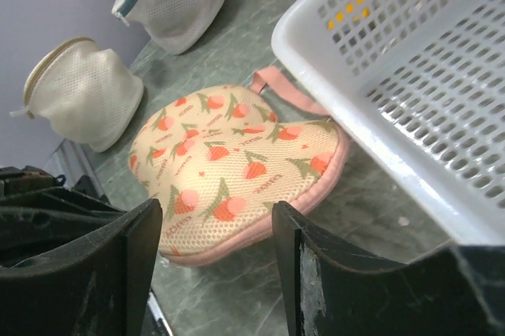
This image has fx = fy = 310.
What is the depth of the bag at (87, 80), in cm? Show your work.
True size ≈ 15.9 cm
Edges: (62, 136), (102, 50)
Size in pixels = √((102 − 62)² + (136 − 50)²) = 95 px
Depth = focal length × true size / size in pixels = 310 × 15.9 / 95 = 51.9 cm
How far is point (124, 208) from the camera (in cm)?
45.9
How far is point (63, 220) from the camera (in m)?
0.17
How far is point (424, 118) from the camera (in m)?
0.26
